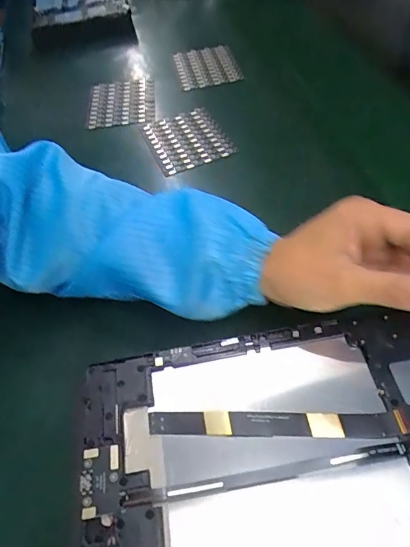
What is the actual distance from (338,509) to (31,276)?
10.02 inches

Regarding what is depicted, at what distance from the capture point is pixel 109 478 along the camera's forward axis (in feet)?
0.798

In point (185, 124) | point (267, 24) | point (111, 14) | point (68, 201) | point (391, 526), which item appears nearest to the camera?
point (391, 526)

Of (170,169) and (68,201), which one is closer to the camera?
(68,201)

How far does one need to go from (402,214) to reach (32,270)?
0.845 feet

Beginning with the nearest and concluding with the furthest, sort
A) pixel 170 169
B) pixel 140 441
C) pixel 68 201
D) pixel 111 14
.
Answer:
pixel 140 441, pixel 68 201, pixel 170 169, pixel 111 14

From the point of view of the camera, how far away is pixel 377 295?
24.4 cm

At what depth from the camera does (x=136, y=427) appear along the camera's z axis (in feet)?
0.858

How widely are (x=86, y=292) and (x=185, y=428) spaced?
0.132 meters

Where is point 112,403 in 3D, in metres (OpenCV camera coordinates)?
(-0.059, 0.083, 0.272)

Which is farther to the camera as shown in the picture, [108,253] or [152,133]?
[152,133]

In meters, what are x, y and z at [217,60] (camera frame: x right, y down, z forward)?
(0.017, -0.300, 0.599)

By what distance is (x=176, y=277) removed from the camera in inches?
11.30

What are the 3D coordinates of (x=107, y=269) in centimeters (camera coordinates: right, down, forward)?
(-7.0, -0.3, 30.4)

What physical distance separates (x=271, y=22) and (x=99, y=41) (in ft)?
1.109

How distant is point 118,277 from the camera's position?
304mm

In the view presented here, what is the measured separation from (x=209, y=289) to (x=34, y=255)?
0.136m

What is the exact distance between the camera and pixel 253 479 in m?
0.236

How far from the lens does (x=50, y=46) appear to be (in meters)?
0.712

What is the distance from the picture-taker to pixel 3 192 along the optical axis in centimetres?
29.9

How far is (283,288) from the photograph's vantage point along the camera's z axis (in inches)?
10.67

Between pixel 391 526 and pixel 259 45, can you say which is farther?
pixel 259 45

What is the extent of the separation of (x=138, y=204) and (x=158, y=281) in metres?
0.062
